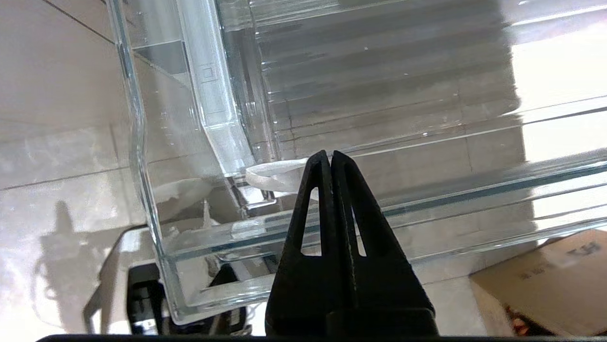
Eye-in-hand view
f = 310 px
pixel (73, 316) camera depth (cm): 98.3
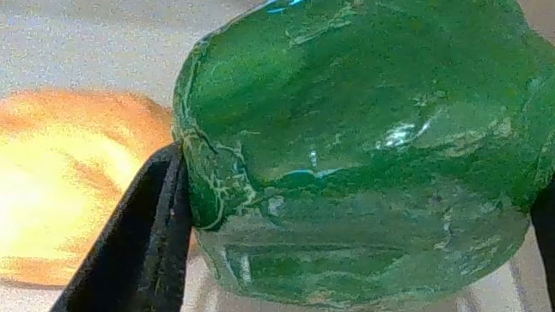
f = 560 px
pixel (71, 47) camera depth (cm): 30.6
